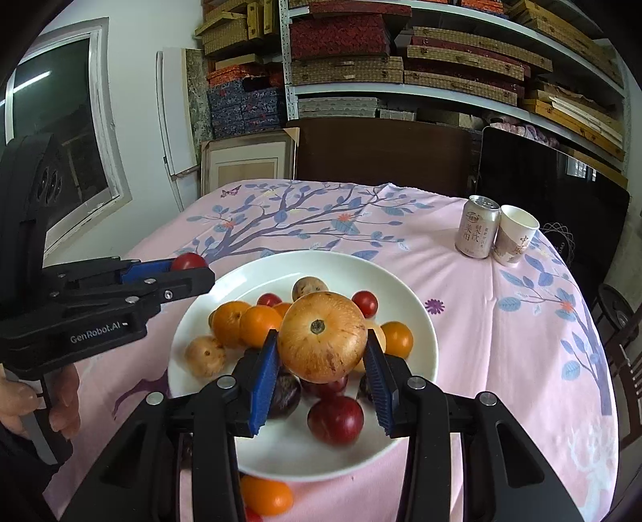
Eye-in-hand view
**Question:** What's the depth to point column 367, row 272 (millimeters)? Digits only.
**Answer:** 288

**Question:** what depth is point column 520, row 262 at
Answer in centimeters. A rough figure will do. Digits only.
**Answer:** 32

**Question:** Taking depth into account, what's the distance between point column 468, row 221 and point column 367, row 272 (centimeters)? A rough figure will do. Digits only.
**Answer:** 19

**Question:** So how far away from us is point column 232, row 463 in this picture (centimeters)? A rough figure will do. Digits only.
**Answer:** 5

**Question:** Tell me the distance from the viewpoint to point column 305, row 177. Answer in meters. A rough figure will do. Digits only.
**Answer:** 1.20

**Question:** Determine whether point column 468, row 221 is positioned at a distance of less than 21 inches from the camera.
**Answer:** yes

